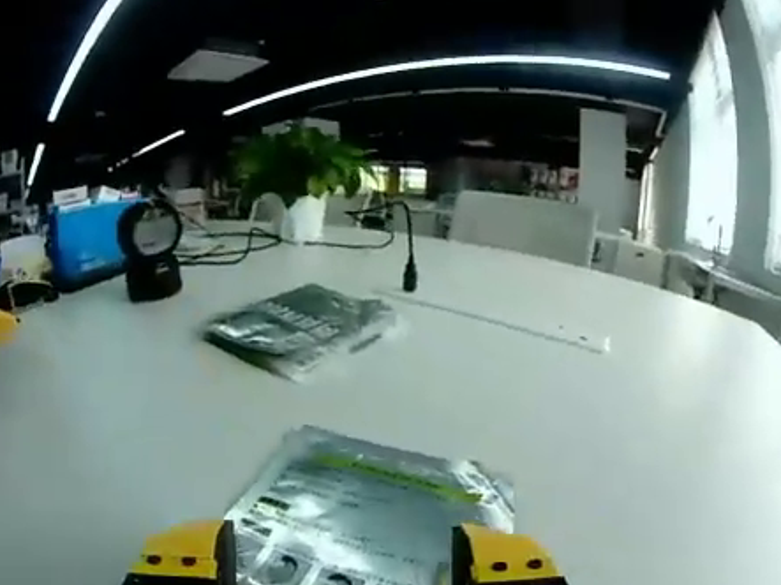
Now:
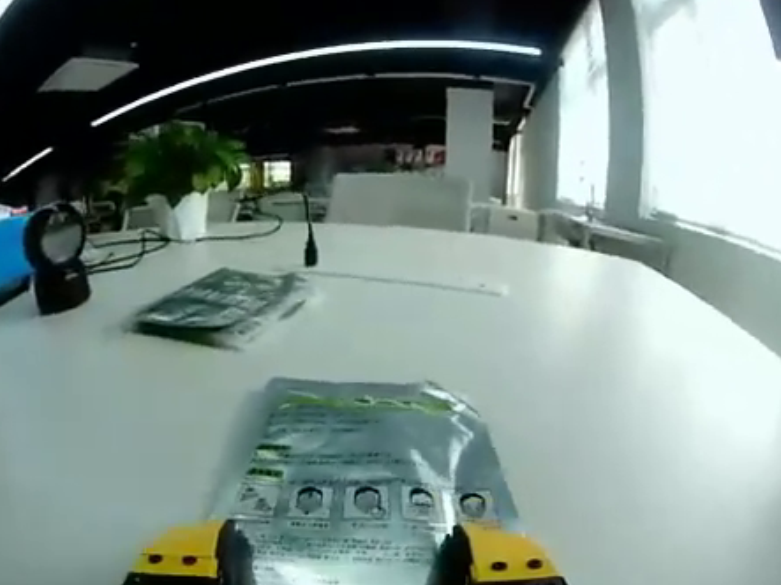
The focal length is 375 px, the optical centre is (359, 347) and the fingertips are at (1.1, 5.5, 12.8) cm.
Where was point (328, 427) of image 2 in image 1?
[337, 496]
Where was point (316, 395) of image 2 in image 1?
[340, 455]
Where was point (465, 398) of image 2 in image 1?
[508, 488]
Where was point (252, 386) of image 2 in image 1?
[290, 426]
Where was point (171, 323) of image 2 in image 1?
[237, 339]
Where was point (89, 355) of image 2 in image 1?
[155, 356]
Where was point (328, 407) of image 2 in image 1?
[346, 473]
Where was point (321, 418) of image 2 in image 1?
[335, 484]
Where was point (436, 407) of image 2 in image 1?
[464, 496]
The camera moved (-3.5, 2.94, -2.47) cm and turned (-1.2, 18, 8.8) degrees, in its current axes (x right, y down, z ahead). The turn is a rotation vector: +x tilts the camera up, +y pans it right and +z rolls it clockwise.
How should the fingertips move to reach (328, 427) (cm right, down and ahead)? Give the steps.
In image 1: (337, 496)
Lens distortion: small
Without the rotation = (337, 496) rotated by (1.2, -18, -8.8) degrees = (238, 507)
Parallax in x = 238 − 328 = -90 px
Pixels from centre = 238 − 359 = -121 px
Depth = (focal length × move right − pixels from centre × move ahead) ÷ parallax = (375 × (-3.5) − (-121) × (-2.47)) ÷ (-90) = (-1312.5 − 298.87) ÷ (-90) = -1611.37 ÷ (-90) = 17.9 cm
Right of the camera = (x − centre x) × depth ÷ focal length = (328 − 359) × 17.9 ÷ 375 = -1.5 cm
Down from the camera = (y − centre y) × depth ÷ focal length = (427 − 347) × 17.9 ÷ 375 = 3.8 cm
From the fingertips = (right, down, depth) − fingertips = (-1.5, 3.8, 17.9) − (1.1, 5.5, 12.8) = (-2.6, -1.7, 5.1) cm
Between the fingers? no
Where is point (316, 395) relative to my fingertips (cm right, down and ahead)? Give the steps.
In image 1: (340, 455)
Lens distortion: small
Without the rotation = (340, 455) rotated by (1.2, -18, -8.8) degrees = (235, 464)
Parallax in x = 235 − 316 = -81 px
Pixels from centre = 235 − 359 = -124 px
Depth = (focal length × move right − pixels from centre × move ahead) ÷ parallax = (375 × (-3.5) − (-124) × (-2.47)) ÷ (-81) = (-1312.5 − 306.28) ÷ (-81) = -1618.78 ÷ (-81) = 20.0 cm
Right of the camera = (x − centre x) × depth ÷ focal length = (316 − 359) × 20.0 ÷ 375 = -2.3 cm
Down from the camera = (y − centre y) × depth ÷ focal length = (395 − 347) × 20.0 ÷ 375 = 2.6 cm
From the fingertips = (right, down, depth) − fingertips = (-2.3, 2.6, 20.0) − (1.1, 5.5, 12.8) = (-3.4, -2.9, 7.2) cm
Between the fingers? no
